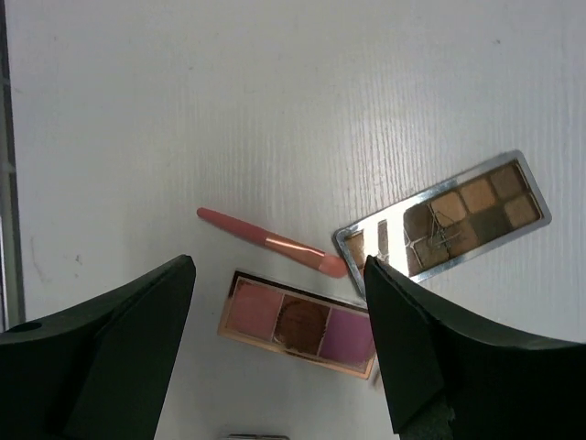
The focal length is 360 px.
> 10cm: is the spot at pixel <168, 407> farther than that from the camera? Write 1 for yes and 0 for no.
1
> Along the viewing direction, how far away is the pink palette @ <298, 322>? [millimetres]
239mm
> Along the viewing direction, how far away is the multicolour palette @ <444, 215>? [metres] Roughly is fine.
0.23m
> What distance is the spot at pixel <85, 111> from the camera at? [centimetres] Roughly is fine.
25cm
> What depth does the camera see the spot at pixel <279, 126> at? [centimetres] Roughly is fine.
24cm
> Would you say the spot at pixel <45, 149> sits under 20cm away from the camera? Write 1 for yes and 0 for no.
0
